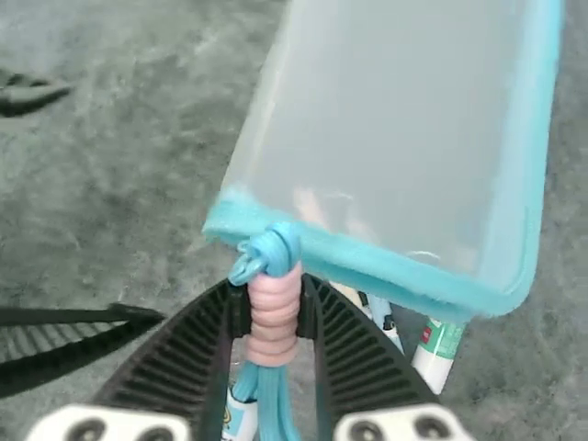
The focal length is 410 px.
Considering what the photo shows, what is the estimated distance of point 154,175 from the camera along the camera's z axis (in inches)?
8.66

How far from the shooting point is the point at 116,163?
0.218 metres

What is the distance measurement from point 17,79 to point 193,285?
0.458 ft

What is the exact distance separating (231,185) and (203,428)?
15.5 centimetres

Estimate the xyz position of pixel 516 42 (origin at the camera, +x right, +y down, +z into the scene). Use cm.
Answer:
(11.8, -9.8, 22.9)

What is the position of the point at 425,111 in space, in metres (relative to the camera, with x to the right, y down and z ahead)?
(0.067, -0.060, 0.226)

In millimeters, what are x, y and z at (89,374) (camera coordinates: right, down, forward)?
(-117, 84, 228)

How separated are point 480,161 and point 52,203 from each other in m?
0.231

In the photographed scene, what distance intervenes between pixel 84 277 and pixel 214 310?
147 mm

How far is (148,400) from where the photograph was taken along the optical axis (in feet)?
0.262

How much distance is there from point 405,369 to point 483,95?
0.618ft

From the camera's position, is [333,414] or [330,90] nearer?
[333,414]

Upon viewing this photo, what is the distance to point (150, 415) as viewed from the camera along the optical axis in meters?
0.074

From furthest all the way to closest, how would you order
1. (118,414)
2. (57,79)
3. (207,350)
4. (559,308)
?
(559,308) > (57,79) > (207,350) > (118,414)

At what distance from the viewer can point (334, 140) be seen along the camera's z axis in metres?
0.223

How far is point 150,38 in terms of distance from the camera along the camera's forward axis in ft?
0.699

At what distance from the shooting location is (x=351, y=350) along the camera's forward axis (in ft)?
0.320

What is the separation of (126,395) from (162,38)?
0.188m

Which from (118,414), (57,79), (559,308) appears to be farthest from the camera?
(559,308)

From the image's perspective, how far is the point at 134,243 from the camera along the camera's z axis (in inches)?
8.76

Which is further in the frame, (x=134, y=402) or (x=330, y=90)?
(x=330, y=90)

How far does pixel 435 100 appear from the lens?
0.743 feet
